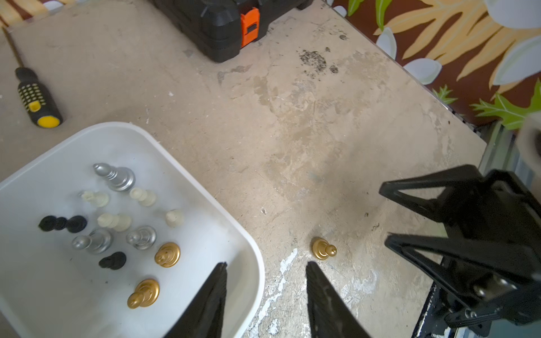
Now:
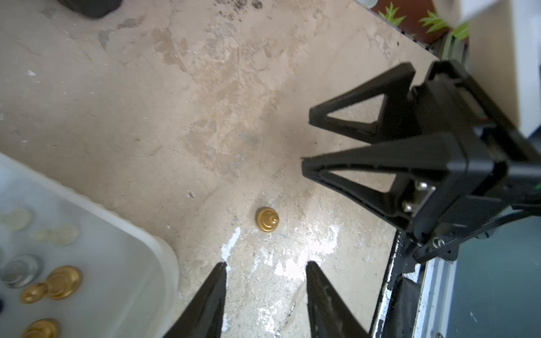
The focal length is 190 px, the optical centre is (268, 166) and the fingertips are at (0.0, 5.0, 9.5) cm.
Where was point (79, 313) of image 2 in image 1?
[174, 283]
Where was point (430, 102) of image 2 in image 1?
[499, 208]
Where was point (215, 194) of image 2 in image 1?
[282, 216]
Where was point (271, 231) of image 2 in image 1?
[322, 260]
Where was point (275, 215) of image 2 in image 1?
[329, 247]
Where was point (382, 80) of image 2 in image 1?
[453, 177]
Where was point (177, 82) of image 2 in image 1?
[266, 120]
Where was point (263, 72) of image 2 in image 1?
[332, 125]
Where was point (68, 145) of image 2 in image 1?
[185, 151]
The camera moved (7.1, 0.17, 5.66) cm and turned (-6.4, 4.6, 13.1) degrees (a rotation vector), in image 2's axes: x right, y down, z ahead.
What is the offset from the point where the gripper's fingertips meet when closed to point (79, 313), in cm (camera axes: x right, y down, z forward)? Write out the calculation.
In image 1: (174, 283)
Lens distortion: small
Corrected for the turn = (174, 283) rotated by (6.4, -4.6, -13.1) degrees = (188, 278)
Disparity in x = 188 − 79 = 109 px
Pixels from centre = 188 − 268 = -80 px
Depth = (focal length × move right − pixels from centre × move ahead) / disparity = (190 × 7.1 − (-80) × 5.66) / 109 = (1349 − (-452.8)) / 109 = 1801.8 / 109 = 16.5 cm
Right of the camera ≈ -16.5 cm
Down from the camera ≈ 12.0 cm
From the fingertips = (right, down, depth) − fingertips = (-16.5, 12.0, 16.5) − (0.0, 5.0, 9.5) = (-16.5, 7.0, 7.0) cm
Would the fingertips close on that exact spot? no
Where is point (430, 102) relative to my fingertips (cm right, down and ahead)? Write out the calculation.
In image 1: (499, 208)
Lens distortion: small, but non-square pixels can throw off triangulation
Depth by eye ≈ 11.6 cm
Right of the camera ≈ 9.9 cm
Down from the camera ≈ -3.6 cm
From the fingertips = (right, down, depth) − fingertips = (9.9, -3.6, 11.6) − (0.0, 5.0, 9.5) = (9.9, -8.6, 2.1) cm
Would the fingertips close on that exact spot? no
